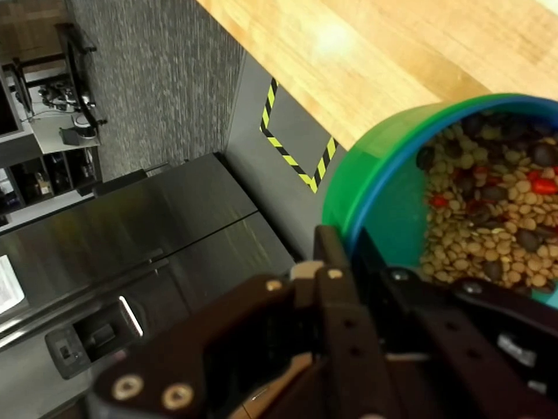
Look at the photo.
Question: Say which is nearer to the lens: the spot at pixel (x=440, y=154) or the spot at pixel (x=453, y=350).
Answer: the spot at pixel (x=453, y=350)

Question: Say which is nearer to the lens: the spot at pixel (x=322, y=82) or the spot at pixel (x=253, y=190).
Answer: the spot at pixel (x=322, y=82)

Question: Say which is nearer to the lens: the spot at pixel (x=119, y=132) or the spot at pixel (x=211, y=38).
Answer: the spot at pixel (x=211, y=38)

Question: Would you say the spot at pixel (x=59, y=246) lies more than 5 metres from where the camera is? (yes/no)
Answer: no

